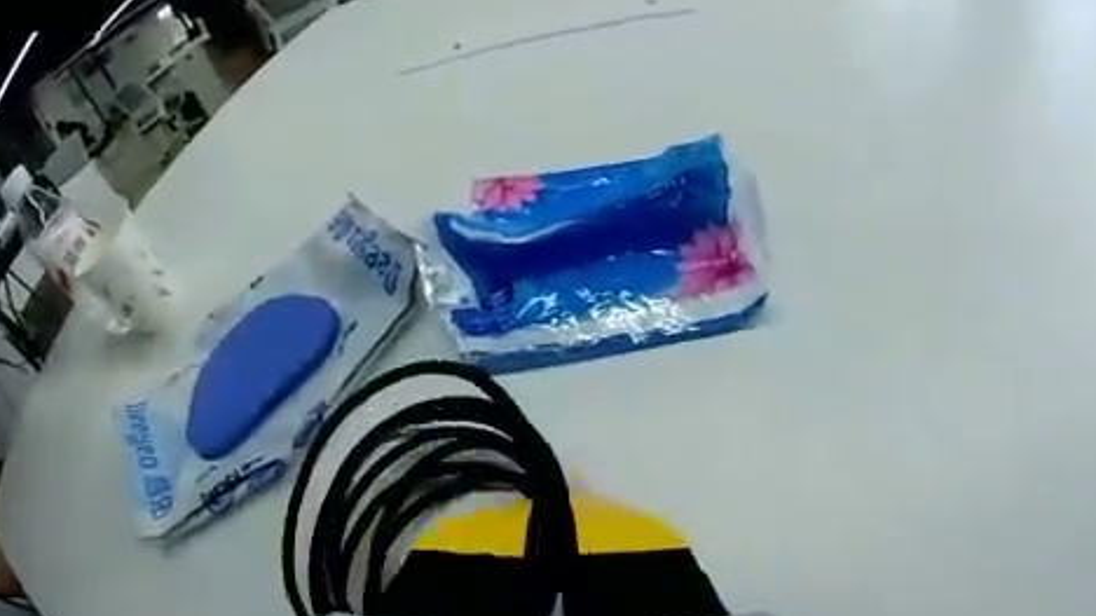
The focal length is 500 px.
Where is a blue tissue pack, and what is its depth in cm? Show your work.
Pixel: (584, 263)
Edges: (426, 290), (761, 226)
Size in the image = sqrt((761 - 426)^2 + (290 - 226)^2) = 341 px
Physical size: about 14.1 cm
Depth = focal length * physical size / size in the image = 500 * 14.1 / 341 = 20.7 cm
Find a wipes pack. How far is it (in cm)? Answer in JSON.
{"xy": [218, 432], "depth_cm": 20.2}
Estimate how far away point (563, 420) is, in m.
0.172
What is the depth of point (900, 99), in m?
0.231
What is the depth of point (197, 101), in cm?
349.2
